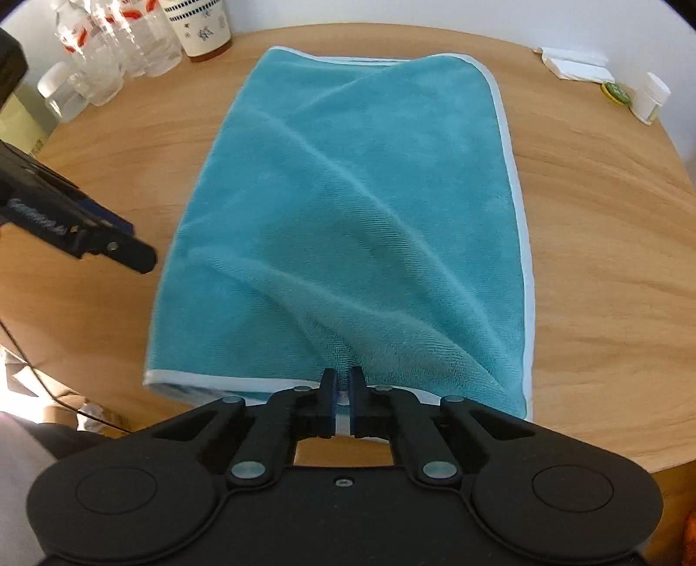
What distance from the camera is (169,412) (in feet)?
0.568

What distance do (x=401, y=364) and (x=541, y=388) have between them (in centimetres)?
9.3

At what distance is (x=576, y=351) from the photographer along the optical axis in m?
0.155

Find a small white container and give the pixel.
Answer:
(650, 100)

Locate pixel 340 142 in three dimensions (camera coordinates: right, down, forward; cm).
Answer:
(0.0, -11.2, 20.8)

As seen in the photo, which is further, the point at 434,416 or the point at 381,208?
the point at 381,208

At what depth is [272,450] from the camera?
0.204 ft

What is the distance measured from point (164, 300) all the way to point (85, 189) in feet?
0.787

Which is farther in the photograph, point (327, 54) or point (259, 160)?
point (327, 54)

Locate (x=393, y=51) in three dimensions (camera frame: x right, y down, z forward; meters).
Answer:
(0.056, -0.267, 0.262)

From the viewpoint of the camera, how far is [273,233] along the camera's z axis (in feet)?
0.608

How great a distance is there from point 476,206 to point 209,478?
0.635 feet

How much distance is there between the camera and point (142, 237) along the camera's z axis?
0.225m

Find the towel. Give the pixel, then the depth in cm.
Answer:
(357, 209), 18.0 cm

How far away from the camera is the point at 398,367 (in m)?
0.136

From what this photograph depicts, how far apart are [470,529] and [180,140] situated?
349 millimetres

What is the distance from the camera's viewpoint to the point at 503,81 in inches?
9.44

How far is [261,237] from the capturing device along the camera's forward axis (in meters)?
0.185

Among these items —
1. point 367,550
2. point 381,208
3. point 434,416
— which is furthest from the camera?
point 381,208
